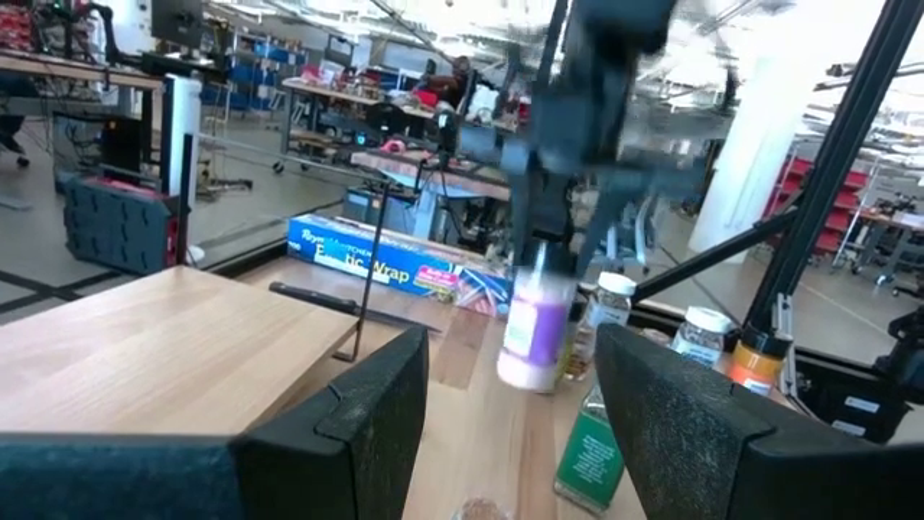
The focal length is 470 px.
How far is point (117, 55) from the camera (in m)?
3.00
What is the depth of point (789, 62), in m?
3.70
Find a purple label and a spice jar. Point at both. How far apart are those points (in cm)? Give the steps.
Purple label: at (537, 319), depth ≈ 34.3 cm
Spice jar: at (698, 341), depth ≈ 50.2 cm
Offset in the image plane ≈ 20.3 cm
Depth offset = 50.2 - 34.3 = 15.9 cm
Distance = √(offset in the image plane² + depth offset²) = √(20.3² + 15.9²) = 25.8 cm
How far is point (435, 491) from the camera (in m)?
0.32
